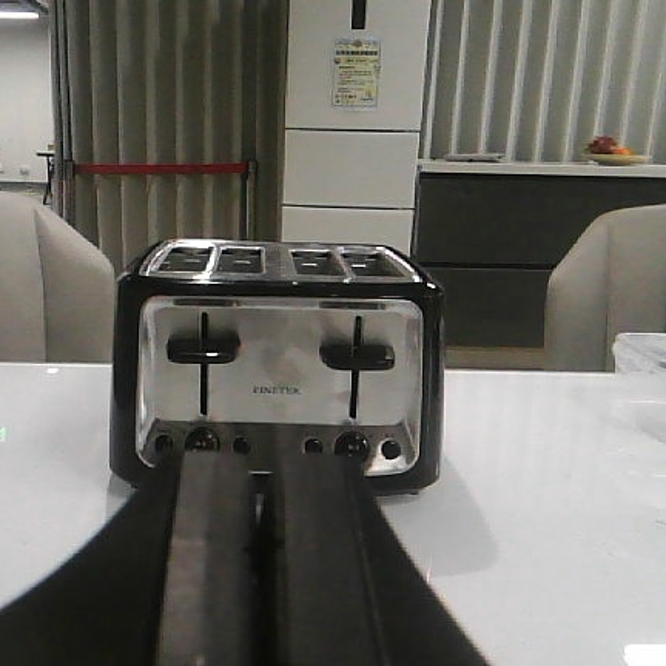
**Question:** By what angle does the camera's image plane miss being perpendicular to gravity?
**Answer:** 76°

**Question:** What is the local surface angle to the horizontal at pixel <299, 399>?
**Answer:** 89°

